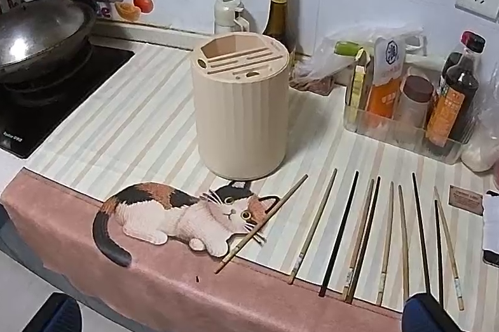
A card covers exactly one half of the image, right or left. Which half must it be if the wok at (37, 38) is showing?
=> right
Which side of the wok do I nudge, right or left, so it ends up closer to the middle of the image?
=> left
